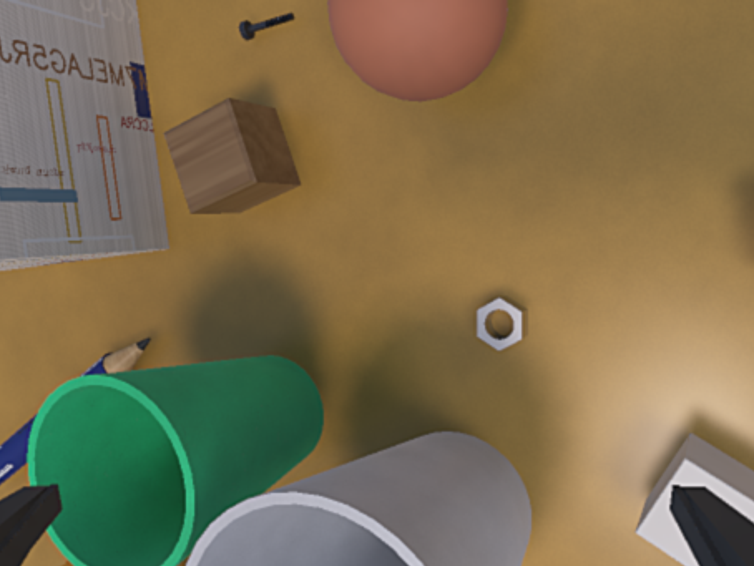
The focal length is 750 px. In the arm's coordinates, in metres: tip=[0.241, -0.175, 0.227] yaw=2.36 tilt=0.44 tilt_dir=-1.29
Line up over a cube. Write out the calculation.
Cube: pixel (716, 477)
Spot straight below the gripper: (563, 346)
Offset right in the image ~ 0.052 m
Offset up in the image ~ -0.031 m
Image right, in the arm's axes = (cos(yaw), sin(yaw)) = (cos(2.36), sin(2.36)) = (-0.710, 0.704)
Image up, in the arm's axes = (-sin(yaw), cos(yaw)) = (-0.704, -0.710)
Move = offset right * image right + offset up * image up = 0.052 * (-0.710, 0.704) + (-0.031) * (-0.704, -0.710) = (-0.015, 0.059) m
Goal = tip + move = (0.241, -0.175) + (-0.015, 0.059) = (0.226, -0.116) m
Length of the move = sqrt((-0.015)**2 + 0.059**2) = 0.061 m
Lined up before the move (within 0.02 m)? 0.061 >= 0.02, so no
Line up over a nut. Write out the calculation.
Nut: pixel (492, 334)
Spot straight below the gripper: (563, 346)
Offset right in the image ~ -0.024 m
Offset up in the image ~ 0.003 m
Image right, in the arm's axes = (cos(yaw), sin(yaw)) = (cos(2.36), sin(2.36)) = (-0.710, 0.704)
Image up, in the arm's axes = (-sin(yaw), cos(yaw)) = (-0.704, -0.710)
Move = offset right * image right + offset up * image up = -0.024 * (-0.710, 0.704) + 0.003 * (-0.704, -0.710) = (0.015, -0.019) m
Goal = tip + move = (0.241, -0.175) + (0.015, -0.019) = (0.256, -0.194) m
Length of the move = sqrt(0.015**2 + (-0.019)**2) = 0.024 m
Lined up before the move (within 0.02 m)? 0.024 >= 0.02, so no
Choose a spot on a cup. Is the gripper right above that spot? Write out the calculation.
Cup: pixel (394, 493)
Spot straight below the gripper: (563, 346)
Offset right in the image ~ -0.026 m
Offset up in the image ~ -0.027 m
Image right, in the arm's axes = (cos(yaw), sin(yaw)) = (cos(2.36), sin(2.36)) = (-0.710, 0.704)
Image up, in the arm's axes = (-sin(yaw), cos(yaw)) = (-0.704, -0.710)
Move = offset right * image right + offset up * image up = -0.026 * (-0.710, 0.704) + (-0.027) * (-0.704, -0.710) = (0.037, 0.001) m
Goal = tip + move = (0.241, -0.175) + (0.037, 0.001) = (0.278, -0.174) m
Length of the move = sqrt(0.037**2 + 0.001**2) = 0.037 m
Lined up (within 0.02 m)? 0.037 >= 0.02, so no
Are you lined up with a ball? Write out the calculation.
Ball: pixel (417, 43)
Spot straight below the gripper: (563, 346)
Offset right in the image ~ -0.034 m
Offset up in the image ~ 0.095 m
Image right, in the arm's axes = (cos(yaw), sin(yaw)) = (cos(2.36), sin(2.36)) = (-0.710, 0.704)
Image up, in the arm's axes = (-sin(yaw), cos(yaw)) = (-0.704, -0.710)
Move = offset right * image right + offset up * image up = -0.034 * (-0.710, 0.704) + 0.095 * (-0.704, -0.710) = (-0.043, -0.091) m
Goal = tip + move = (0.241, -0.175) + (-0.043, -0.091) = (0.198, -0.266) m
Length of the move = sqrt((-0.043)**2 + (-0.091)**2) = 0.101 m
Lined up (within 0.02 m)? 0.101 >= 0.02, so no
